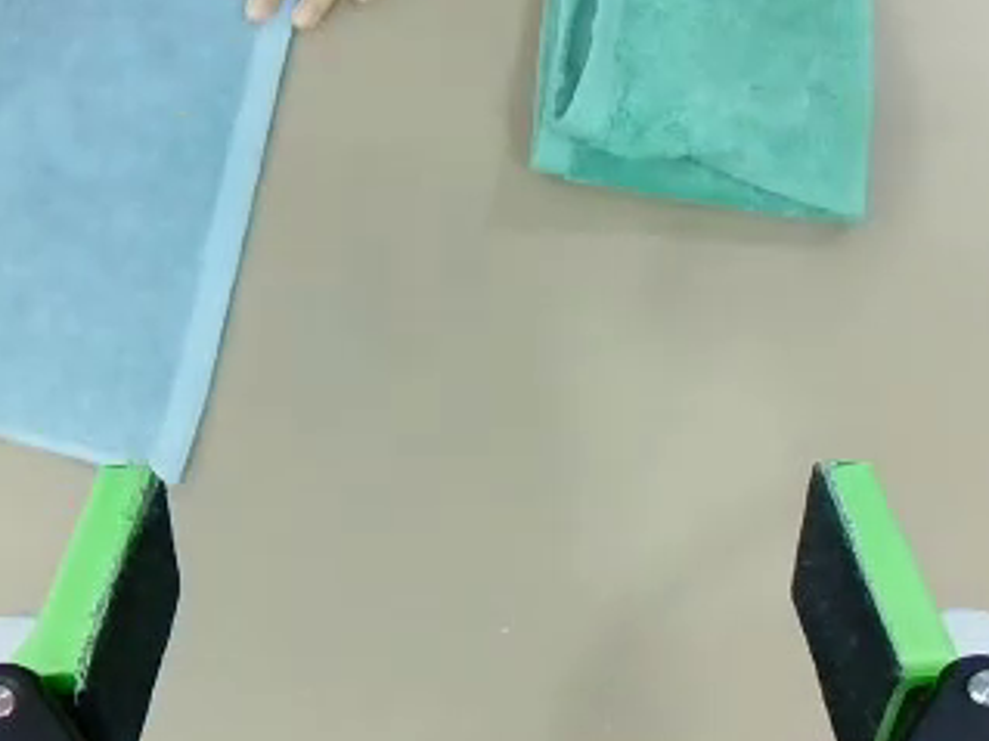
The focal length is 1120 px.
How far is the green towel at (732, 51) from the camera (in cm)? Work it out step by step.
Actual size ≈ 17.6 cm
Edge pixels: (545, 30), (868, 67)
Size in the image = √((868 − 545)² + (67 − 30)²) = 325 px
Depth = focal length × actual size / size in the image = 1120 × 17.6 / 325 = 60.7 cm
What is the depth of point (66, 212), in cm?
58.6
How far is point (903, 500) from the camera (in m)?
0.523
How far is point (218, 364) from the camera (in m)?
0.558
